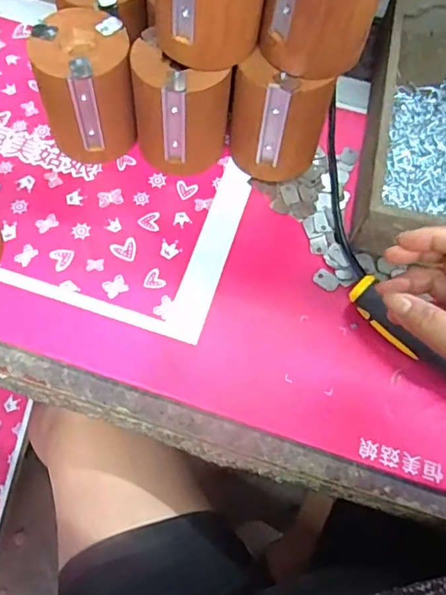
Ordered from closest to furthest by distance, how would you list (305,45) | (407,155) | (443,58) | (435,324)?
(435,324)
(305,45)
(407,155)
(443,58)

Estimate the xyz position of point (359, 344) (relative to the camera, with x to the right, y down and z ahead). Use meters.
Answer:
(0.106, 0.037, 0.422)

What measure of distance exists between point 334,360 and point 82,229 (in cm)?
23.4

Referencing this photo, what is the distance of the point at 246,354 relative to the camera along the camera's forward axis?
0.410m

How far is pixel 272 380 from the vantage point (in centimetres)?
40.2

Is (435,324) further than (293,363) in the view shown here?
No

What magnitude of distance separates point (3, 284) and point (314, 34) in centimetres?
29.8

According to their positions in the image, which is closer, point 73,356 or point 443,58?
point 73,356

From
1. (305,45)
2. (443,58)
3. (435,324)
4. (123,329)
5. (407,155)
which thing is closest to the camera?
(435,324)

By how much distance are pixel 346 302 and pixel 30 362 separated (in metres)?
0.253

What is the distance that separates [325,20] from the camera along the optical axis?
0.351 m

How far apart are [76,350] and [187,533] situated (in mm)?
168

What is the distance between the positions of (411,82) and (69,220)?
1.176 feet

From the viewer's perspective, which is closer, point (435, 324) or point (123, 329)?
point (435, 324)

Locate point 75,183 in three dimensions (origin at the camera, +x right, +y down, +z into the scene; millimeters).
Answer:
(-133, -102, 465)

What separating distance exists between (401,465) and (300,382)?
9.0cm

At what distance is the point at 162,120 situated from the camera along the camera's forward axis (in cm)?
41.6

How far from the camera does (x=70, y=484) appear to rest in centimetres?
41.5

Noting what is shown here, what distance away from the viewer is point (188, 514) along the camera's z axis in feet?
1.395

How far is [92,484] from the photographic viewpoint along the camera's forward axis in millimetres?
412

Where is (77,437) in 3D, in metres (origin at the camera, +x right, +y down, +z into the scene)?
(-0.121, 0.116, 0.431)

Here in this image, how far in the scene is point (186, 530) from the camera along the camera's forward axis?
16.41 inches

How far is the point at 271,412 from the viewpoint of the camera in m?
0.394
